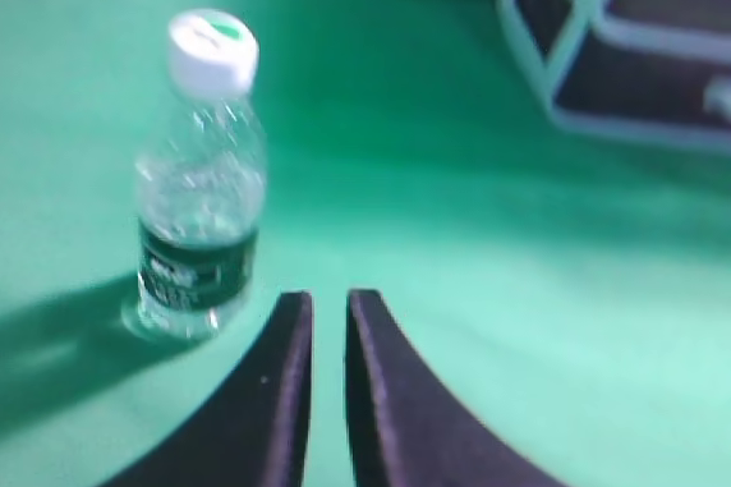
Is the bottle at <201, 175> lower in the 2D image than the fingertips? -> No
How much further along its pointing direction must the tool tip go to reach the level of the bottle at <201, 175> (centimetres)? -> Around 14.4 centimetres
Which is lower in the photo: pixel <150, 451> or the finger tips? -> Pixel <150, 451>
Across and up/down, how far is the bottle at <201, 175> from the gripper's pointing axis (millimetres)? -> Left: 54 millimetres, down: 23 millimetres
